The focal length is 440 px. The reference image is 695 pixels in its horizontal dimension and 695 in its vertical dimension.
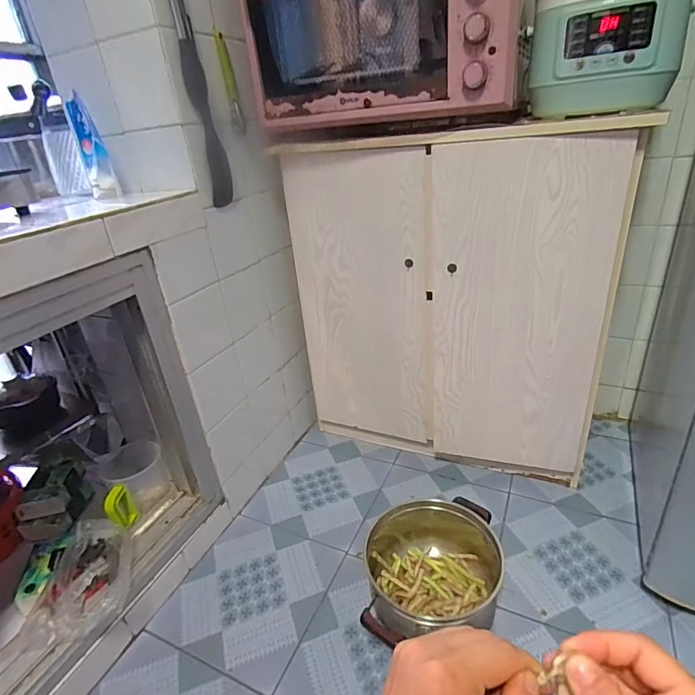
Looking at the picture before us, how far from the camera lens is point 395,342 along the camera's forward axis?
1.056 m

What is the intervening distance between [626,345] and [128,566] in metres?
1.268

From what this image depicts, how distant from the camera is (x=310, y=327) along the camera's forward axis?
1160mm

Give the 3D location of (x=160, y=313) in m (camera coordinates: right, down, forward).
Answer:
(-0.351, -0.064, 0.824)

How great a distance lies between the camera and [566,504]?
3.336 ft

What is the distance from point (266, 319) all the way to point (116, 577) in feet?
2.033

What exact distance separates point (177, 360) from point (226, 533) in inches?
17.40

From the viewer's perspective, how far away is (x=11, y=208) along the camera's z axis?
0.744 m

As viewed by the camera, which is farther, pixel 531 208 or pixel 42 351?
pixel 42 351

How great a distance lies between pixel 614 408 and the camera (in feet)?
4.052

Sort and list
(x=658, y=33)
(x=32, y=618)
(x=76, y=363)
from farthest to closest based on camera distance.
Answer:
(x=76, y=363)
(x=32, y=618)
(x=658, y=33)

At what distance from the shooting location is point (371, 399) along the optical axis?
1175 mm

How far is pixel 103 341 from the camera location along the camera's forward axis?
3.326ft

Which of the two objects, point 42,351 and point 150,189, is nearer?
point 150,189

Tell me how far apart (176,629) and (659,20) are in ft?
4.318

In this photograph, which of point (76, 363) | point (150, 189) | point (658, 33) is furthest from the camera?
point (76, 363)

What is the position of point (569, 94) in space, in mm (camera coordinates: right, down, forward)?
(379, -432, 748)

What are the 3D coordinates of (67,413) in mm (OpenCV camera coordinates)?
(-723, 170, 1130)

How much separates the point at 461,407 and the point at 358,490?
335 millimetres

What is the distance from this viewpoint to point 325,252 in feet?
3.384

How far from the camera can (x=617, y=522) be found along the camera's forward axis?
37.77 inches

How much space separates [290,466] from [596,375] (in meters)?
0.785

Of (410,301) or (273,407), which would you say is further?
(273,407)
